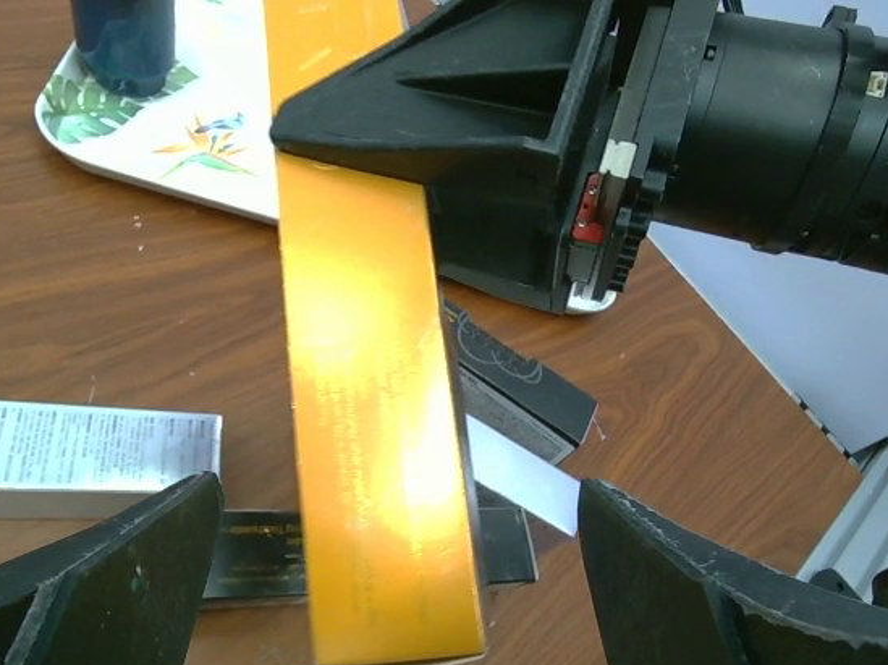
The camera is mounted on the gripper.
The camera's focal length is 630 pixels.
Question: Find the distance between the floral tray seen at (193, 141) and the camera. Reply in plain English.
Answer: The floral tray sits 45.6cm from the camera.

Question: The floral tray: left or right of the hand? Reply in plain English.
Answer: Horizontally, the floral tray is offset from the gripper to the left.

